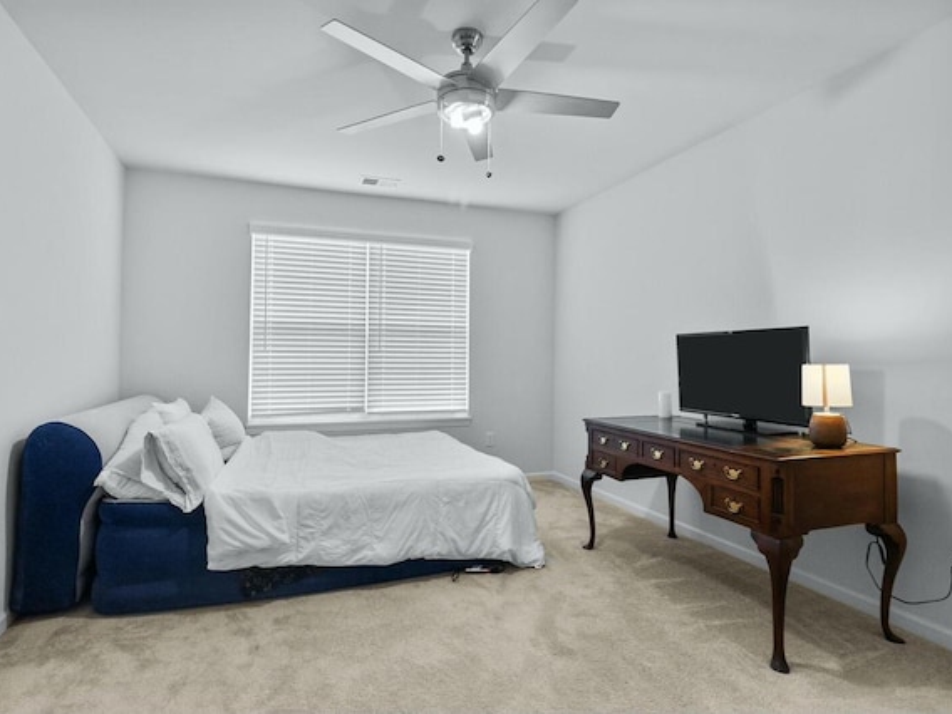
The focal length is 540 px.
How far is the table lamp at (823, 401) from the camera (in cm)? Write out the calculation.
Opposite edges: (827, 363), (827, 449)
Real size ~ 36.3 cm
Size in pixels = 449 - 363 = 86 px
Distance = focal length * real size / size in pixels = 540 * 36.3 / 86 = 227.9 cm
